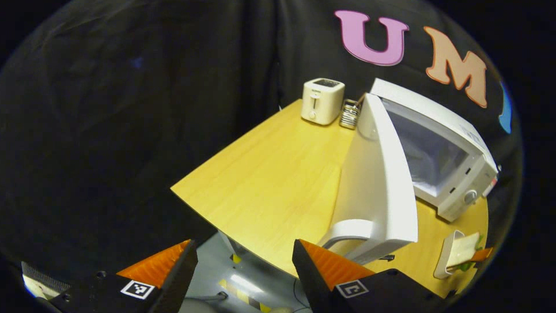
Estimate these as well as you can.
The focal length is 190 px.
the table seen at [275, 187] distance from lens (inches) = 16.9
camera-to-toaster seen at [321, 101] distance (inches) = 23.8
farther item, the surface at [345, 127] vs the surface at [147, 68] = surface at [345, 127]
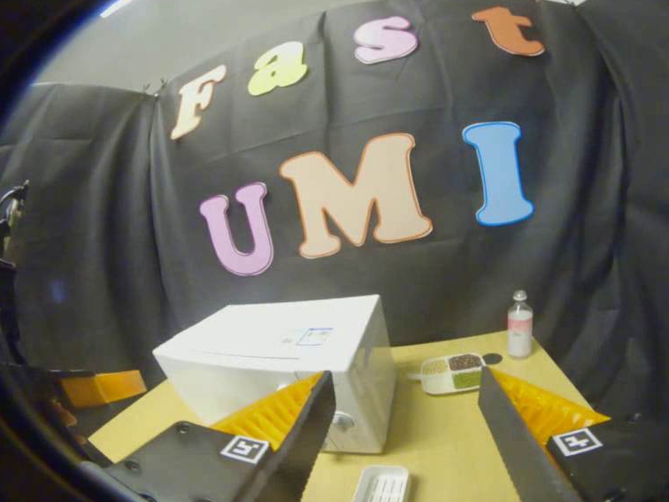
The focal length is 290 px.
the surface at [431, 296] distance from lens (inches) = 27.6
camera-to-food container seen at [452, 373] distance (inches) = 21.6
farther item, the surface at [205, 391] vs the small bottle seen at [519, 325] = small bottle seen at [519, 325]
